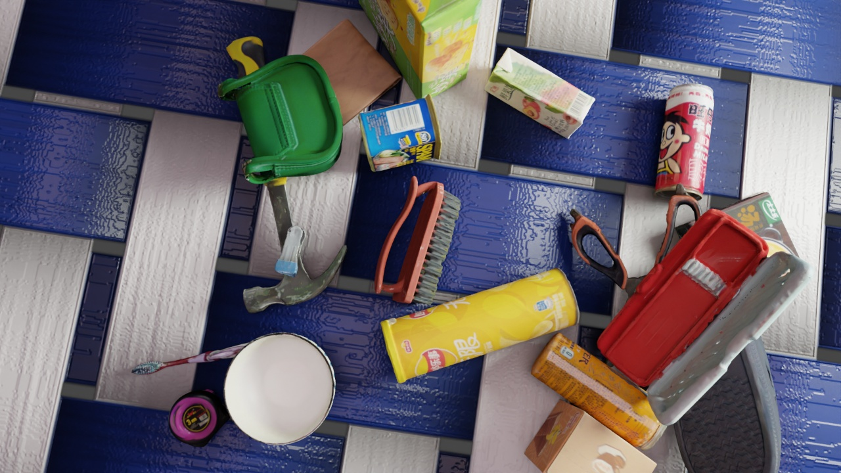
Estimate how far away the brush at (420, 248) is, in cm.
69.1
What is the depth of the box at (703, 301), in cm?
61.5
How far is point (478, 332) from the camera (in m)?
0.642
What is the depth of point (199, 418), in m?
0.650
